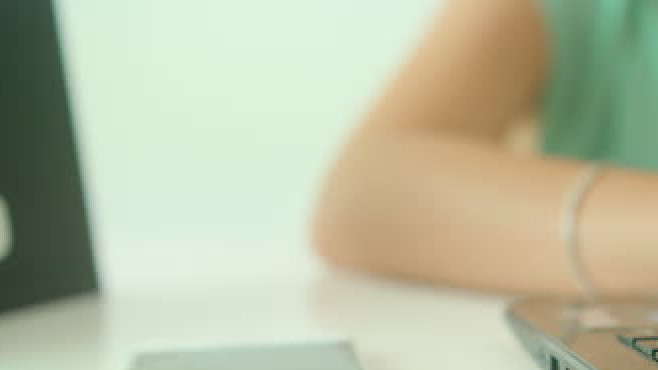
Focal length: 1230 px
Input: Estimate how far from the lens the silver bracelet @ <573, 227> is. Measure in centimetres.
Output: 55.0
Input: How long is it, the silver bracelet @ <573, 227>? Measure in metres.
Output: 0.056
